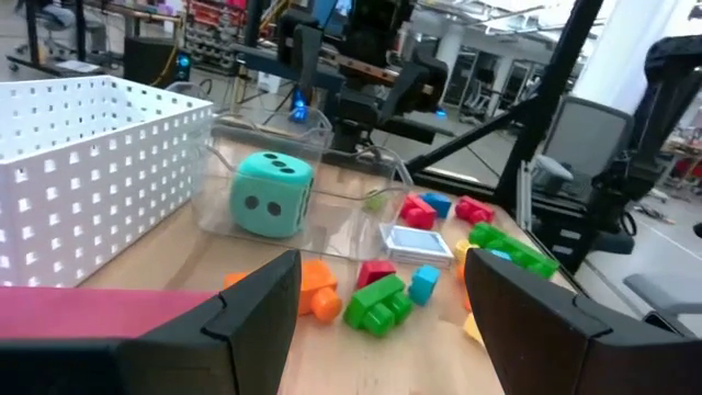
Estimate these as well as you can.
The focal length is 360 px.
1. If y coordinates were measured upward from the bottom edge of the photo, which of the teal die near (274, 177) or the orange block near (320, 301) would have the larger y?
the teal die
2. Suppose the picture is drawn on a screen starting at its top row. Which shows up first, the green block near (378, 308) or the teal die near (274, 177)?
the teal die
